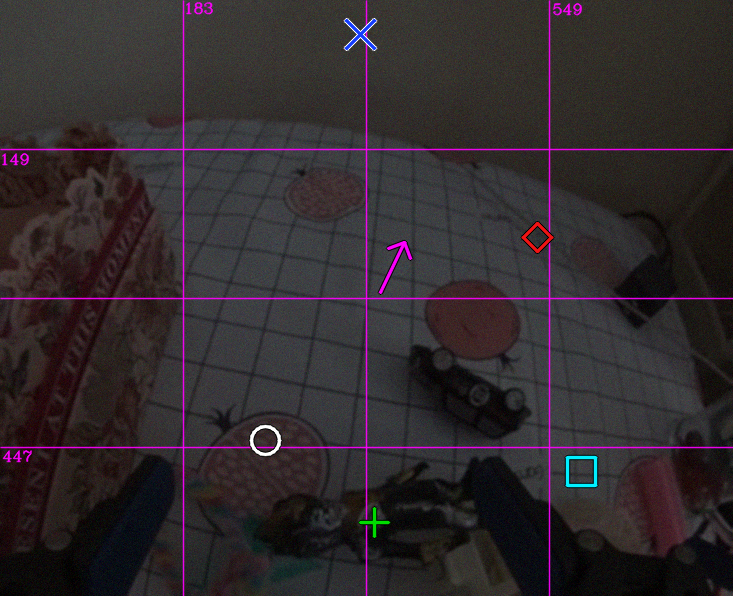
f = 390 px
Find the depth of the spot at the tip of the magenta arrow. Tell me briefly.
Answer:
About 27.9 cm.
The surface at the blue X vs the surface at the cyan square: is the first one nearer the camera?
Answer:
No.
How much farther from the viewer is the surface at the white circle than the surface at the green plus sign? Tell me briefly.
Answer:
Estimated 4.5 cm.
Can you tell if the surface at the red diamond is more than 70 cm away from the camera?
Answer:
No.
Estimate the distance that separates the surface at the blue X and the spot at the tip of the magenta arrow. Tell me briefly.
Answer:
Around 24.0 cm, point to point.
